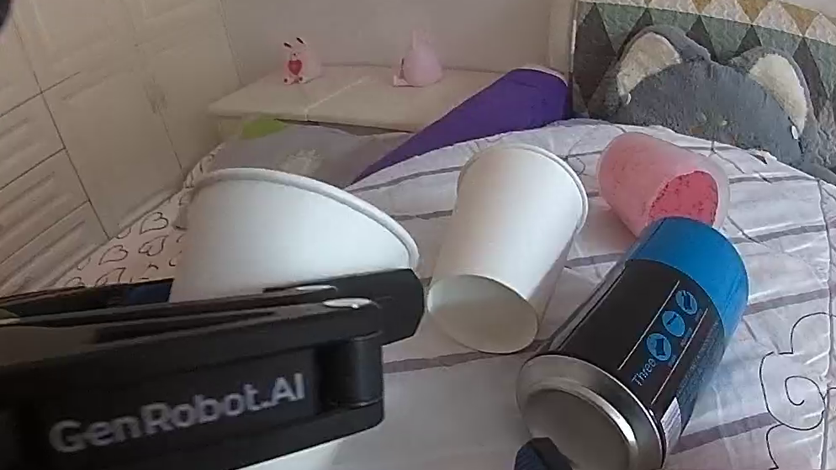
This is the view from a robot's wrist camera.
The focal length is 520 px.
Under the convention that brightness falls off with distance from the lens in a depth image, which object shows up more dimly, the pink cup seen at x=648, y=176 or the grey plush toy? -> the grey plush toy
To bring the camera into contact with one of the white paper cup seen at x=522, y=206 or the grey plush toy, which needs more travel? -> the grey plush toy
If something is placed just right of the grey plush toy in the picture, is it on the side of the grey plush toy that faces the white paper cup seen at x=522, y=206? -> no
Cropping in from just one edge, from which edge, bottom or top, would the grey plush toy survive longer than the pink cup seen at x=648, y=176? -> bottom
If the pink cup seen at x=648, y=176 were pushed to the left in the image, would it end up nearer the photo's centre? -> yes
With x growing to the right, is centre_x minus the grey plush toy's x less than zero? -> yes
